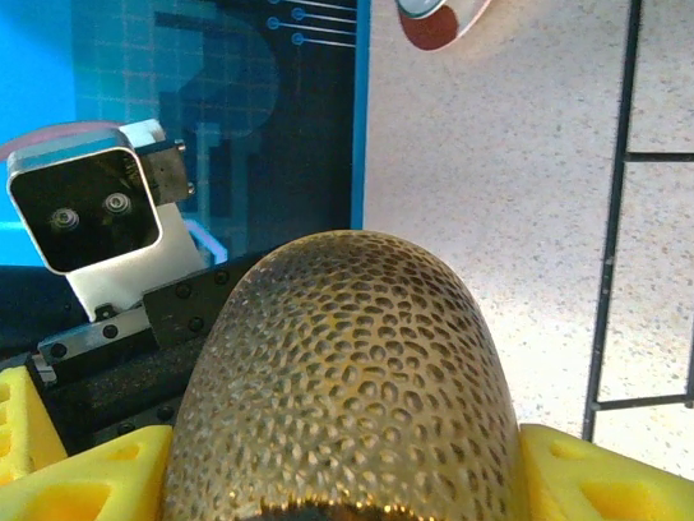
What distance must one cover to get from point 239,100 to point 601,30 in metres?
0.537

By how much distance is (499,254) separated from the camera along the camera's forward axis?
1.529 ft

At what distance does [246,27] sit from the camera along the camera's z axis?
29.49 inches

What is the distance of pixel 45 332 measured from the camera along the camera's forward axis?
23.8 cm

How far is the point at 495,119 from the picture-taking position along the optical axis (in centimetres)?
46.8

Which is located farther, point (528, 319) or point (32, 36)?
point (32, 36)

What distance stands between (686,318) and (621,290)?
4.8 cm

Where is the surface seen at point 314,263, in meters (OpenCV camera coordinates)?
(-0.007, 0.001, 0.103)

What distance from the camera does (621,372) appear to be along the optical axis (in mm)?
341

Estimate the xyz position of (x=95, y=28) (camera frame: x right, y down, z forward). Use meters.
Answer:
(-0.346, -0.318, 0.681)

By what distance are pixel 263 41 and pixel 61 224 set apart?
67.2 centimetres

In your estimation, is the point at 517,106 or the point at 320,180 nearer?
the point at 517,106

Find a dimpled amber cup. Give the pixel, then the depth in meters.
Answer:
(350, 381), 0.074 meters

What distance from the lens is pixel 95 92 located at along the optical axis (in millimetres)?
692

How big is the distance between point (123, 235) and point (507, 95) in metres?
0.379

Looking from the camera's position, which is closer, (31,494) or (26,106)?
(31,494)

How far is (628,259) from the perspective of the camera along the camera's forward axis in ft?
1.104

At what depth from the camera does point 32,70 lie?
0.662m
